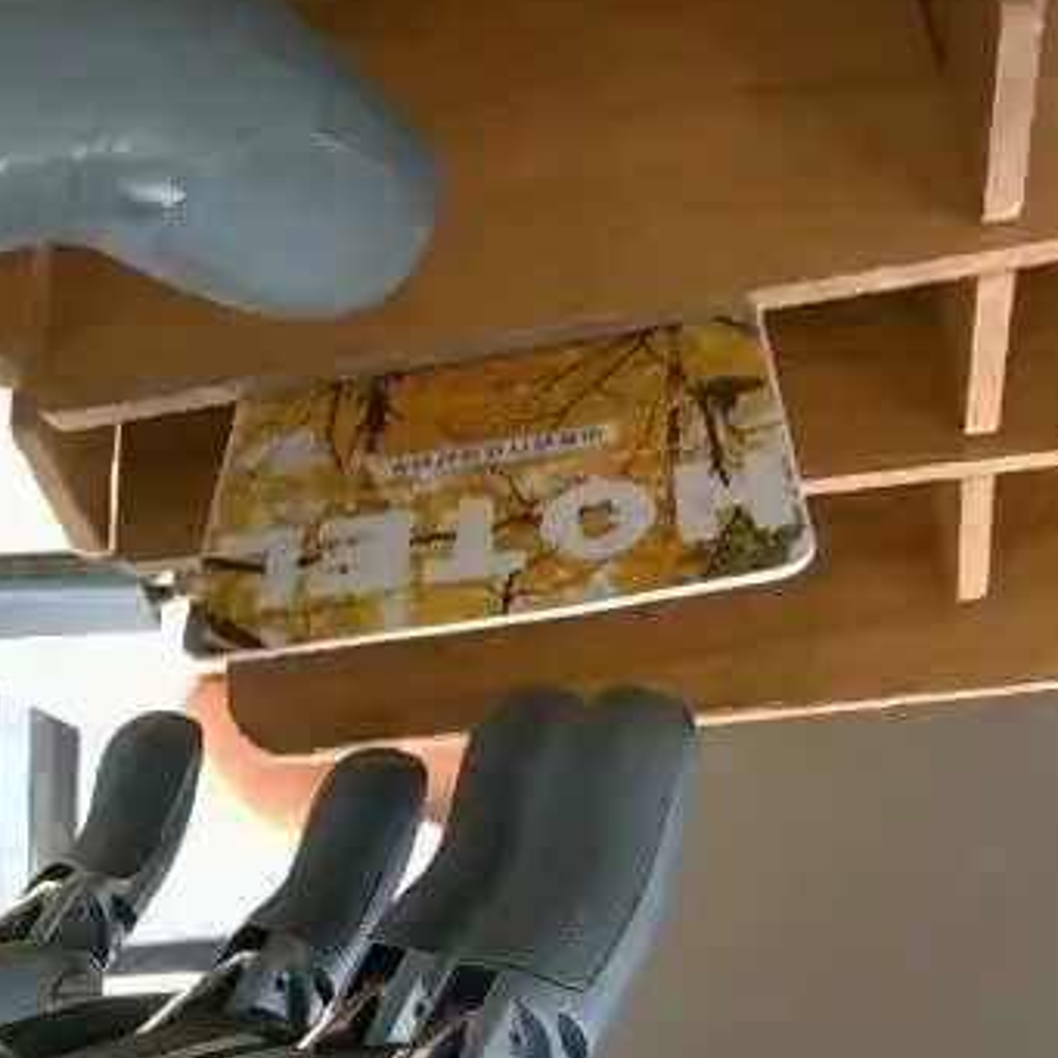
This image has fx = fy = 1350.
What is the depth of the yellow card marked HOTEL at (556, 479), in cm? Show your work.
True size ≈ 5.4 cm
Edge pixels: (203, 537), (788, 441)
Apparent size = √((788 - 203)² + (537 - 441)²) = 593 px
Depth = focal length · true size / apparent size = 1350 · 5.4 / 593 = 12.3 cm
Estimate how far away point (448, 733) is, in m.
0.175
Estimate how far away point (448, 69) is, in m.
0.153
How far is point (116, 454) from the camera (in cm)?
16.5
